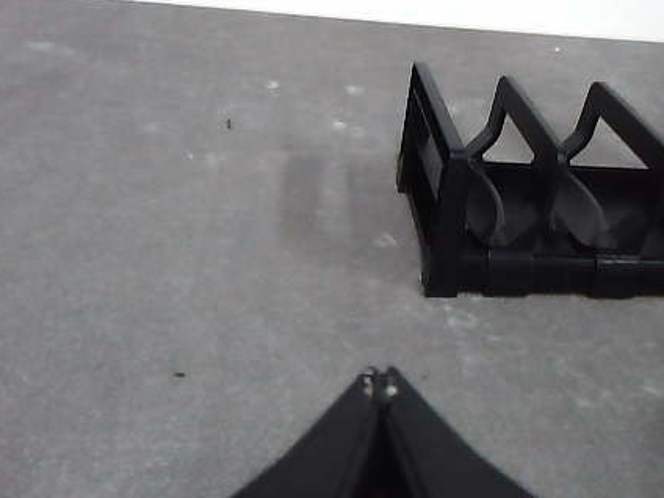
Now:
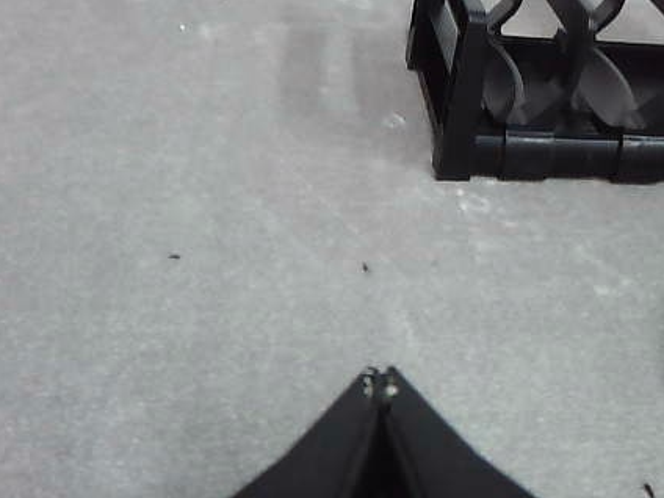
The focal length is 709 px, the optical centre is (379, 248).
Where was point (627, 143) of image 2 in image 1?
[601, 261]
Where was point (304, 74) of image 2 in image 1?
[302, 198]
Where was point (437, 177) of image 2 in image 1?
[426, 294]
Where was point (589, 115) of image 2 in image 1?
[566, 235]
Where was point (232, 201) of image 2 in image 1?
[235, 320]
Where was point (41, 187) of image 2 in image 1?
[57, 309]
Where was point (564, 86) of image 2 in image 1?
[540, 210]
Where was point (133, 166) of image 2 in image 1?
[143, 288]
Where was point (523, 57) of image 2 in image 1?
[502, 183]
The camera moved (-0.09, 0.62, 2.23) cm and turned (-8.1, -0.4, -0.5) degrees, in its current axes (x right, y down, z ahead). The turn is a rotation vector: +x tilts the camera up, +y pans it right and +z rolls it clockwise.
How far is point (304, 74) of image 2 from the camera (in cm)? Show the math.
Same point in image 1: (302, 198)
Lens distortion: small
Corrected for the turn = (302, 198) rotated by (8.1, 0.4, 0.5) degrees = (306, 95)
Shift in y = 95 − 74 = 21 px
Pixels from centre = 95 − 248 = -153 px
Depth = (focal length × move down − pixels from centre × move ahead) ÷ shift = (709 × 0.62 − (-153) × 2.23) ÷ 21 = (439.58 − (-341.19)) ÷ 21 = 780.77 ÷ 21 = 37.2 cm
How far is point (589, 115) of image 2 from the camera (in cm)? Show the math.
Same point in image 1: (566, 235)
Lens distortion: small
Corrected for the turn = (566, 235) rotated by (8.1, 0.4, 0.5) degrees = (574, 135)
Shift in y = 135 − 115 = 20 px
Pixels from centre = 135 − 248 = -113 px
Depth = (focal length × move down − pixels from centre × move ahead) ÷ shift = (709 × 0.62 − (-113) × 2.23) ÷ 20 = (439.58 − (-251.99)) ÷ 20 = 691.57 ÷ 20 = 34.6 cm
